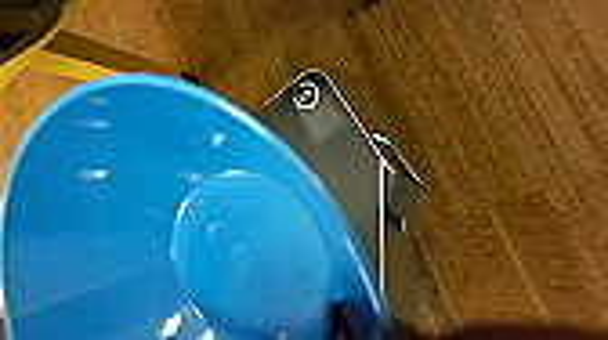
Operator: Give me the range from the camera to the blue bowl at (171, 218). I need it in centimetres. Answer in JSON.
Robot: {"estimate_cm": 19.2}
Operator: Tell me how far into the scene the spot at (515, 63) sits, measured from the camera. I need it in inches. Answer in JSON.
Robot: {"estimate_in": 28.8}
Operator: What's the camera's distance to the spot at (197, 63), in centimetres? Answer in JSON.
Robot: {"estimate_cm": 113.8}
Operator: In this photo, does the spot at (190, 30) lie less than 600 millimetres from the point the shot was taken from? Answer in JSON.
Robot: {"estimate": false}
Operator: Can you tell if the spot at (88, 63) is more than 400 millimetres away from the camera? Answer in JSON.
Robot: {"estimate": true}
